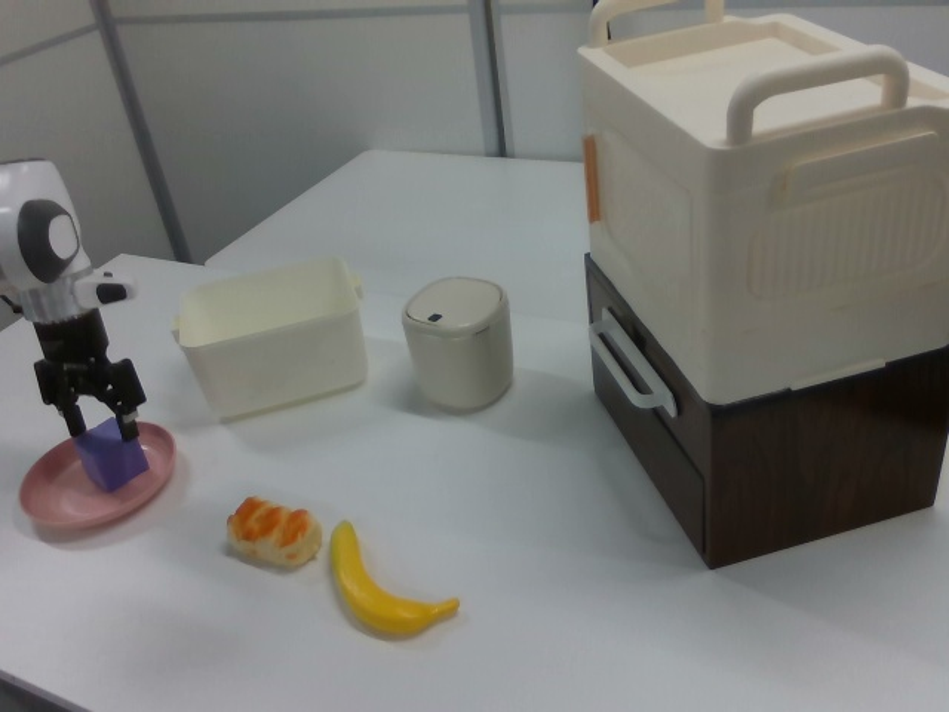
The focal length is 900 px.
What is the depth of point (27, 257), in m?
0.928
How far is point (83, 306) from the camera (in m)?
1.054
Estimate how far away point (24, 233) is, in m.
0.924
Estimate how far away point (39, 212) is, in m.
0.947
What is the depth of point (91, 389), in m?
1.094
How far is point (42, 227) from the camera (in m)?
0.940
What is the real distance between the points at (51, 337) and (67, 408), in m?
0.127
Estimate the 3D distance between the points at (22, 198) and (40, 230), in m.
0.049
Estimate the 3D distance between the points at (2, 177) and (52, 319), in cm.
17.1
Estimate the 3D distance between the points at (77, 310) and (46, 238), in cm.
13.2
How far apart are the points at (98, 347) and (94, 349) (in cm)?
0.6
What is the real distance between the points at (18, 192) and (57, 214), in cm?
4.4
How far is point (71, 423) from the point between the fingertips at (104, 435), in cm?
4.7
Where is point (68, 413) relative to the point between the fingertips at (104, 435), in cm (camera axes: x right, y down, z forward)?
-4.6, -2.8, 0.2
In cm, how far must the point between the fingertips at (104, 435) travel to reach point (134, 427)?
5.6
